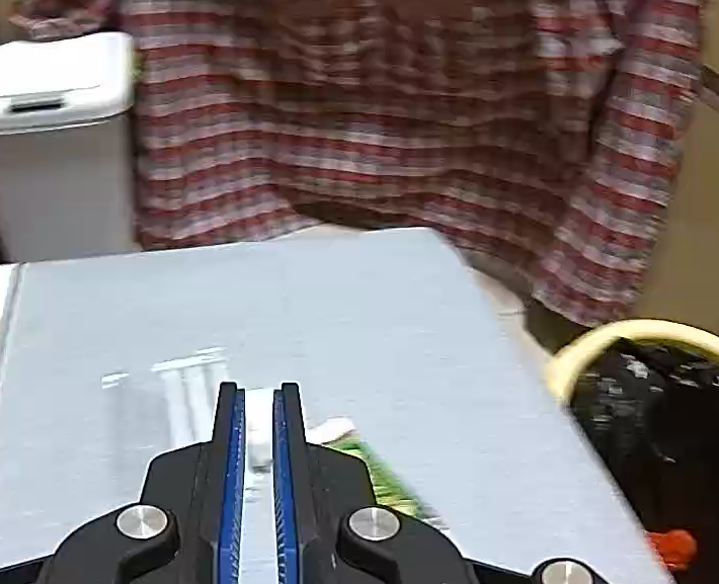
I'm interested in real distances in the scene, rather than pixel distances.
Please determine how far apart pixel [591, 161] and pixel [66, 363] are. They're about 65.8 cm apart.
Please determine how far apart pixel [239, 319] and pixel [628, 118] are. They're about 53.3 cm apart.
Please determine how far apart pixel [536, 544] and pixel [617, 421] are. They're about 11.6 cm apart.
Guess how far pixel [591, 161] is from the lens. It's roughly 75.1 cm from the lens.
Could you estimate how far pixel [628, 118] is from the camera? Estimated at 67.8 cm.
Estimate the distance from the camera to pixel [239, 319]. Approximately 41.3 cm.
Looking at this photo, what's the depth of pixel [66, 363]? 35.8 cm.
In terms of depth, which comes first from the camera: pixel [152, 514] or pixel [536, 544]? Pixel [152, 514], I think.
